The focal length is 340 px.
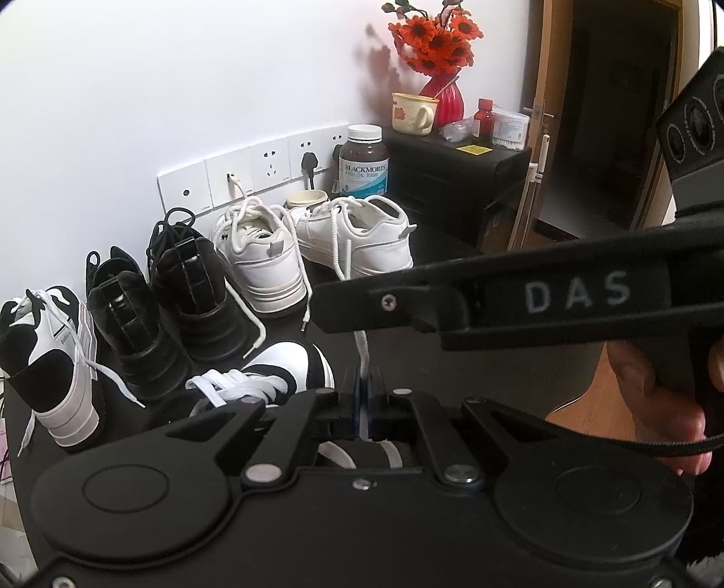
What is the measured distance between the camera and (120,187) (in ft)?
1.34

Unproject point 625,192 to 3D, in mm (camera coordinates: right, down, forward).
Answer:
(2430, -946, 2325)

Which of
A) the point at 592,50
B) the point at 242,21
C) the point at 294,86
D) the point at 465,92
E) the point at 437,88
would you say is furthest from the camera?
the point at 592,50

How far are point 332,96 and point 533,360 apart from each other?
62.6 cm

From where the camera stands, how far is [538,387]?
36.3 cm

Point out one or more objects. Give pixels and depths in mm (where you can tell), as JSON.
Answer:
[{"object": "open wooden door", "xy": [538, 121], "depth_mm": 1256}, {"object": "red vase", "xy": [450, 102], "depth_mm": 664}, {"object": "supplement bottle", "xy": [364, 161], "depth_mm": 628}, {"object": "table", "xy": [452, 253]}, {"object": "mug", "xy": [414, 113], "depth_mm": 615}, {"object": "black-and-white sneaker", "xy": [281, 367], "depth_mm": 264}]

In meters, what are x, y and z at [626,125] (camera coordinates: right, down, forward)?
(2.415, -1.547, 2.093)

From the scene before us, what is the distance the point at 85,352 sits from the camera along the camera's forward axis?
0.31 meters

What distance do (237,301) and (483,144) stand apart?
0.58 meters

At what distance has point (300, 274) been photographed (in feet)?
1.45

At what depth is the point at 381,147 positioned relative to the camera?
634 millimetres

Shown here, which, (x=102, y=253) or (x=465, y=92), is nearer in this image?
(x=102, y=253)

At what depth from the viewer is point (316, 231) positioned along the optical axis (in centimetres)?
47.5

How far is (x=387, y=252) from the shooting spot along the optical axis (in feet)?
1.42

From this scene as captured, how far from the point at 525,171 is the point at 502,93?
0.68 meters

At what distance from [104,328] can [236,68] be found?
0.47 meters

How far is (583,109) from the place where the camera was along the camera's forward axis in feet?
7.61

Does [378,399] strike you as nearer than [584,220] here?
Yes
